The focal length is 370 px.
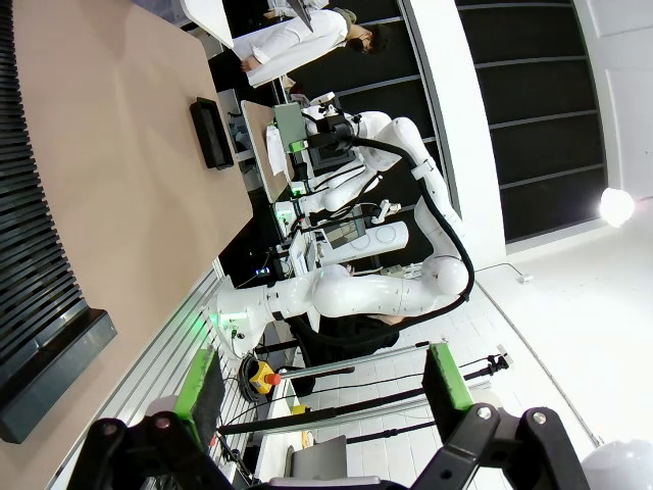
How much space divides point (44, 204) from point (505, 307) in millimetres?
4331

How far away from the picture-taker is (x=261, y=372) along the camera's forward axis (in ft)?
3.615

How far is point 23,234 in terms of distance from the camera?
260 mm

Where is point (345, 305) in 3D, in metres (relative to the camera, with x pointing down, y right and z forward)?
(0.147, 0.052, 0.980)

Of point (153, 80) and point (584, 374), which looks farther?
point (584, 374)

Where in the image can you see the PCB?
[287, 136]

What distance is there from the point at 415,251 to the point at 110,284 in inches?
198.79

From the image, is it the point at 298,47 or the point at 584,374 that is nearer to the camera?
the point at 298,47

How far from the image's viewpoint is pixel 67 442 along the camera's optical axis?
0.858 ft

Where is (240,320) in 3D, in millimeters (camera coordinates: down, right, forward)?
(197, -243, 1019)

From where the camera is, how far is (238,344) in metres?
1.039

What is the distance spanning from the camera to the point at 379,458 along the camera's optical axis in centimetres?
262.6

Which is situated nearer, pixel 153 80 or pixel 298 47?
pixel 153 80

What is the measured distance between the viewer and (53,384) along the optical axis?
0.766ft

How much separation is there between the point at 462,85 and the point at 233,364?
14.322 ft

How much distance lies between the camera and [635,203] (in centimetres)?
404.9

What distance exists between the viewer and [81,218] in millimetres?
378

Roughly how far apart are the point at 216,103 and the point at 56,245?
76.1 cm
